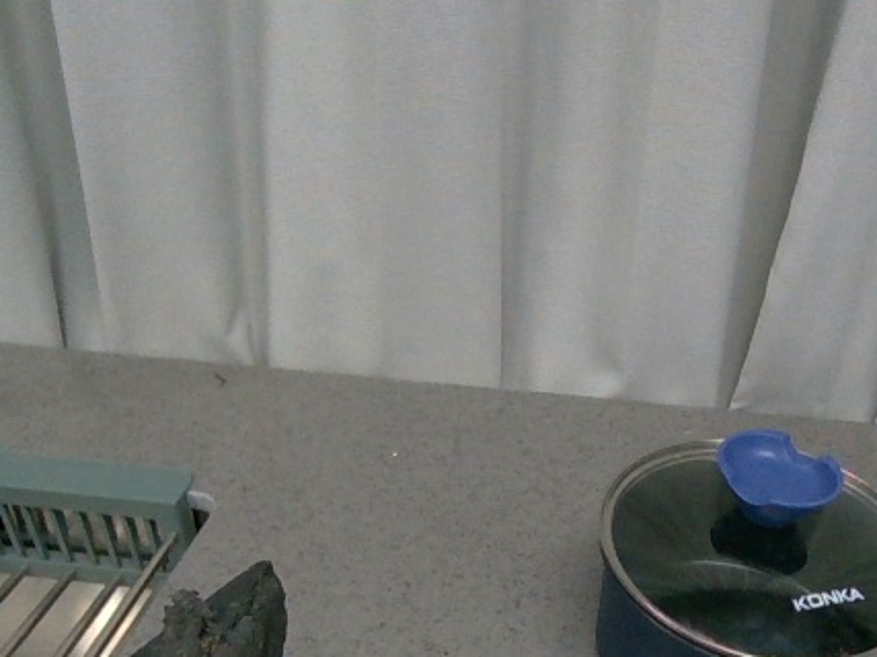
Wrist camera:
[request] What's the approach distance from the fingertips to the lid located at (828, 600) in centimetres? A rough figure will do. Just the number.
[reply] 23
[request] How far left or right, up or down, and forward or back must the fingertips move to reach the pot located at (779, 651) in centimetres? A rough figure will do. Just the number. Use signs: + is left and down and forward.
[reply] (-9, +19, +19)
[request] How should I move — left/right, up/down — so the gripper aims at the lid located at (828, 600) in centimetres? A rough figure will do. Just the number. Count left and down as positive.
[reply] (-13, +20)
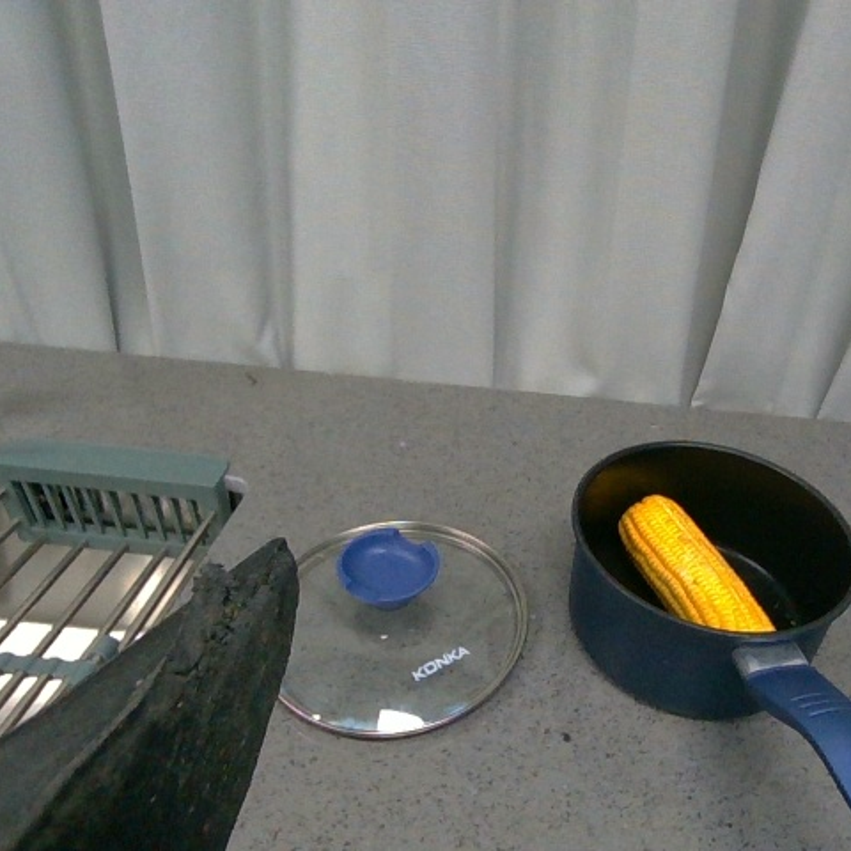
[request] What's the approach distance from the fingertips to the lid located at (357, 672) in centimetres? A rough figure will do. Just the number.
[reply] 22
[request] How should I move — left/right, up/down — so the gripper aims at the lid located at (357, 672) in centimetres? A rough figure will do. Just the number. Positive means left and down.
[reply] (+11, +27)
